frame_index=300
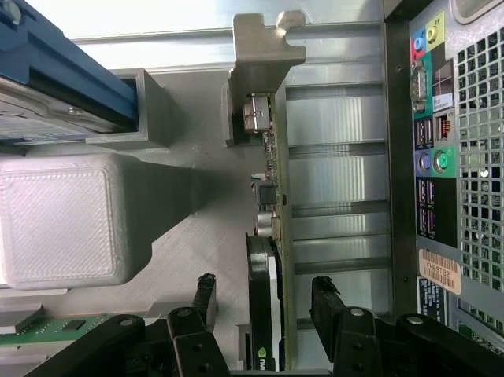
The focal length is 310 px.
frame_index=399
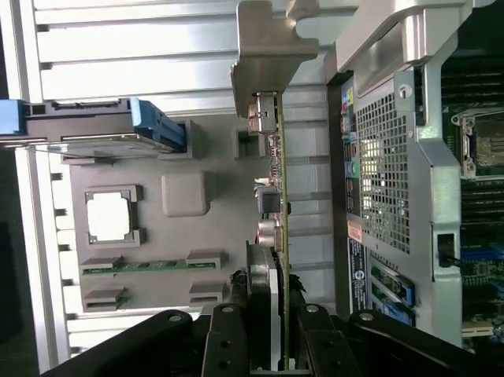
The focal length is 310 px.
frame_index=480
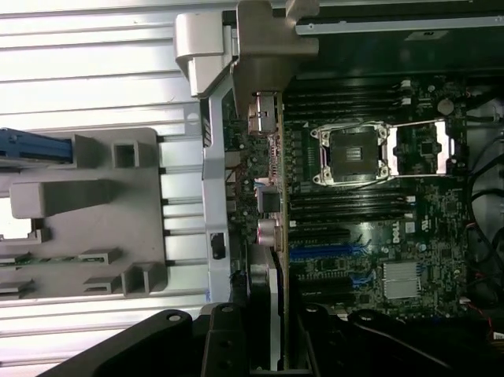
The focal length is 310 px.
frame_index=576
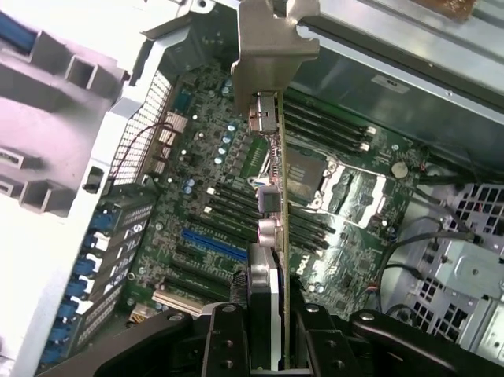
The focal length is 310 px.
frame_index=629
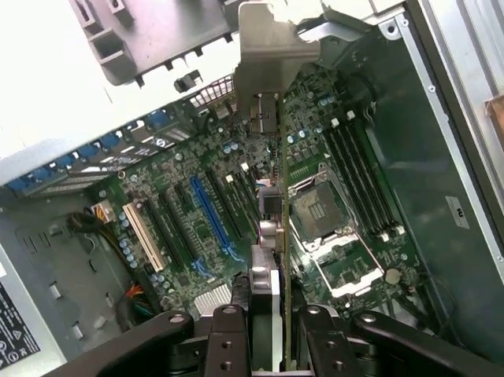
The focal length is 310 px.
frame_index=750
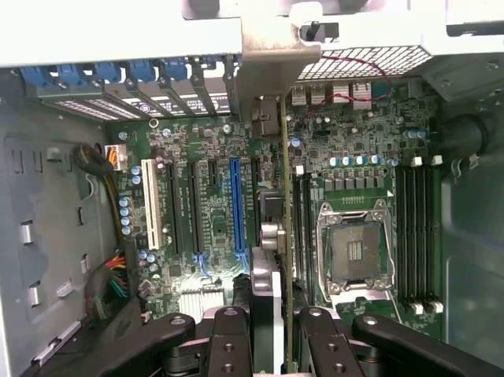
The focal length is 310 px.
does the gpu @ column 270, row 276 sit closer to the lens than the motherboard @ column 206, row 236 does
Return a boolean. true
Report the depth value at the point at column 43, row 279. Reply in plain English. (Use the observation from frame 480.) Roughly 39.0 centimetres.
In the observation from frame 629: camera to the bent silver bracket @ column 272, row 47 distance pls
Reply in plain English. It's about 9.9 centimetres away.
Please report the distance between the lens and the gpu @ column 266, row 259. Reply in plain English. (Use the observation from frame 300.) Around 13.1 centimetres.
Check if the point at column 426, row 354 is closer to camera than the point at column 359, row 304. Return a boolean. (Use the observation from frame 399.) true
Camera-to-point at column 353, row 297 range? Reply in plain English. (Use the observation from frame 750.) Looks like 30.6 centimetres.
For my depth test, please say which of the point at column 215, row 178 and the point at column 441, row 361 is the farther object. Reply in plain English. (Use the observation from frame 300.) Probably the point at column 215, row 178.
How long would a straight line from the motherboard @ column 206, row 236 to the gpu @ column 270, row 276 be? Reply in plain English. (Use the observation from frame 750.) Just about 19.3 centimetres.
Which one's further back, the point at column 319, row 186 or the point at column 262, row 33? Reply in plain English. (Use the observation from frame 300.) The point at column 319, row 186, by depth.
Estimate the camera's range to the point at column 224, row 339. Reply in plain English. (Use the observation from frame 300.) Around 21.0 centimetres.
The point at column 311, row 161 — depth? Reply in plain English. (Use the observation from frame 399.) The camera is 34.3 centimetres from the point at column 311, row 161.
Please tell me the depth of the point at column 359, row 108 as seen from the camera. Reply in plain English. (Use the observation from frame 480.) Roughly 36.9 centimetres.
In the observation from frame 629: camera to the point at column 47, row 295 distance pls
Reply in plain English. 24.2 centimetres from the camera.
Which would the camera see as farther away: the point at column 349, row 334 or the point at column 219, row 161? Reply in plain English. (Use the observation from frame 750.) The point at column 219, row 161 is further.
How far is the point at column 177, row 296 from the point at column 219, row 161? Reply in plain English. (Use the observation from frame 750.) 14.1 centimetres or so.
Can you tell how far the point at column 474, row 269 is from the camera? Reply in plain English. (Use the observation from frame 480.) It's about 38.0 centimetres away.
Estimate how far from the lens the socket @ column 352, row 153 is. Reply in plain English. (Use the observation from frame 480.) Estimated at 37.3 centimetres.
